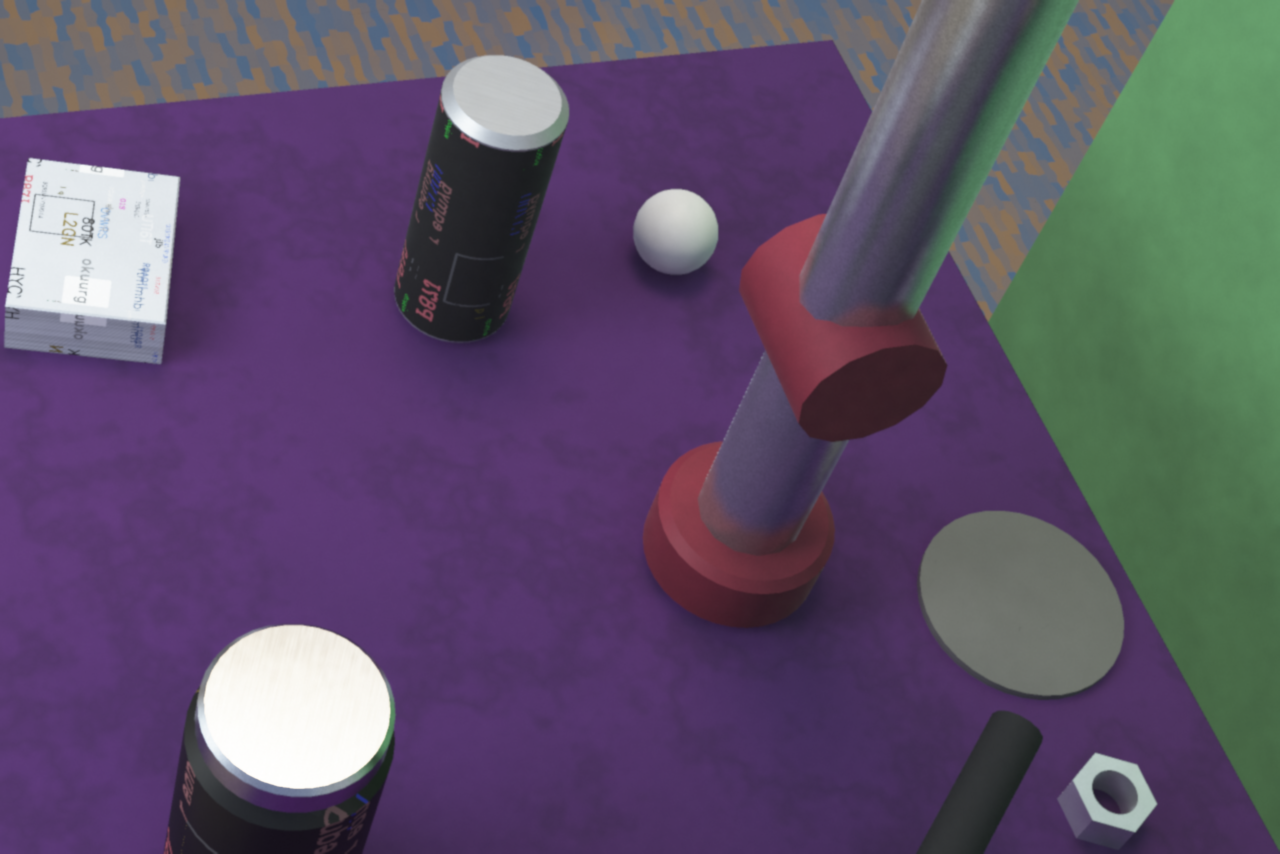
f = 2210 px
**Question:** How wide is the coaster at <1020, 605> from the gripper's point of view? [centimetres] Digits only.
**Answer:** 9.5

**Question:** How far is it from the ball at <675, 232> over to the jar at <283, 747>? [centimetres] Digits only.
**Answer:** 39.7

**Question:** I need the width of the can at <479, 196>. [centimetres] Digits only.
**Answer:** 5.1

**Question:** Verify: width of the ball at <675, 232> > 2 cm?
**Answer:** Yes.

